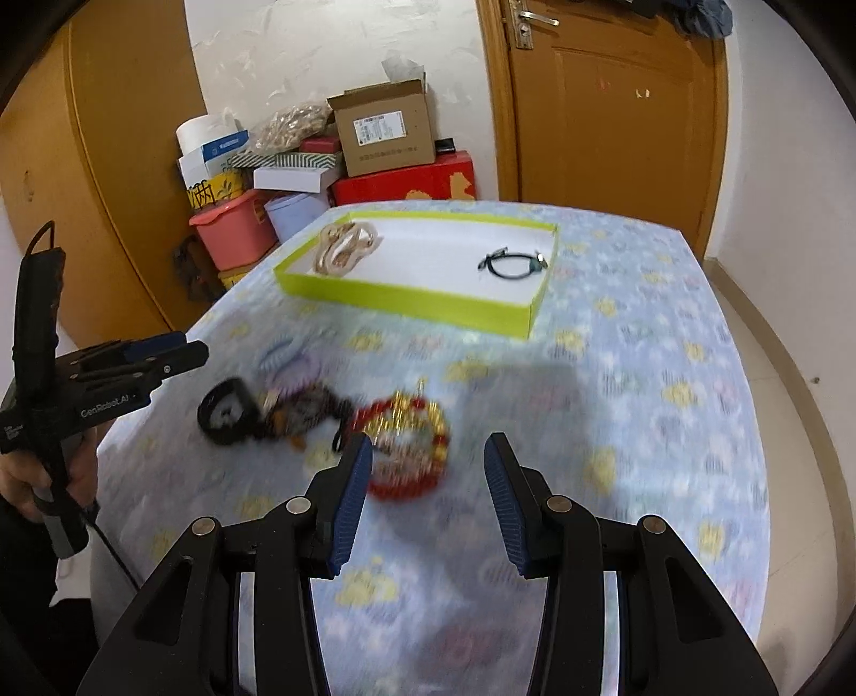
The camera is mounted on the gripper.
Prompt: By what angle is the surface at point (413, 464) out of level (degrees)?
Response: 10

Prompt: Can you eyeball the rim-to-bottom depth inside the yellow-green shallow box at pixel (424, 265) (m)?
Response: 0.030

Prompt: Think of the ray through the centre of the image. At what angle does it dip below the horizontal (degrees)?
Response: 44

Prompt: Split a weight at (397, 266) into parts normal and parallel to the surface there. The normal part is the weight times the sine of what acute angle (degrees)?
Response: 90

